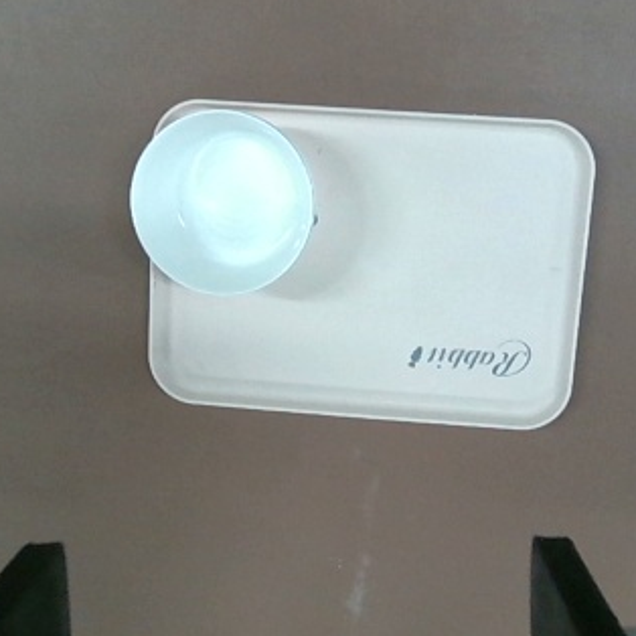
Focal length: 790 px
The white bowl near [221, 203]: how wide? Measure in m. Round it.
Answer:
The white bowl near [221, 203]: about 0.12 meters.
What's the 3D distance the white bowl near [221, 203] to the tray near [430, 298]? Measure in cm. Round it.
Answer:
The distance is about 16 centimeters.
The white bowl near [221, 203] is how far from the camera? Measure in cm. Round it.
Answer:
I'd say 54 centimeters.
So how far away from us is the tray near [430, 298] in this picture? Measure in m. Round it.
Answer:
Depth: 0.56 meters.
